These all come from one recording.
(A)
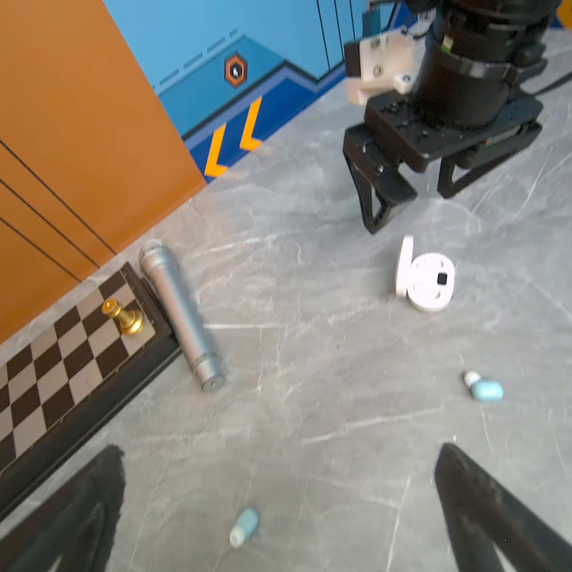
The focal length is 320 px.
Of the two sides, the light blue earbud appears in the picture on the right.
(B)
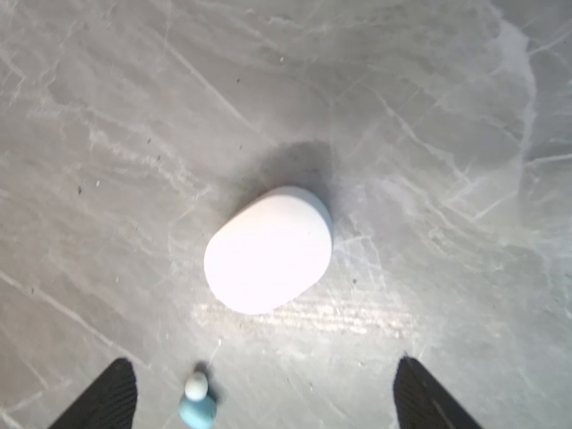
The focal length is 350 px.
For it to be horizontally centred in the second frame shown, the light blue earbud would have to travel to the right.
